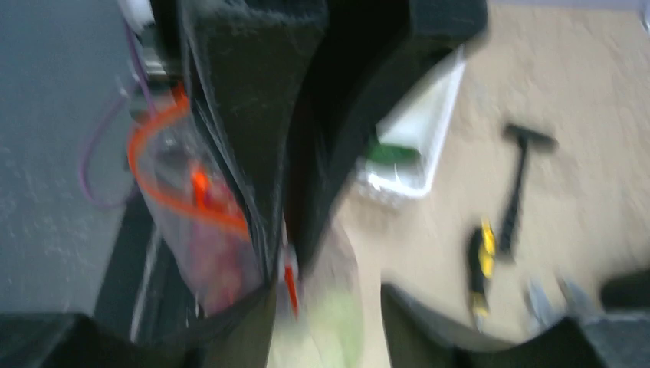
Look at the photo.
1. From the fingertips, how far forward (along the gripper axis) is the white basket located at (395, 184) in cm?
~21.8 centimetres
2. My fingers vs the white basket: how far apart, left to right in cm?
right by 8.4 centimetres
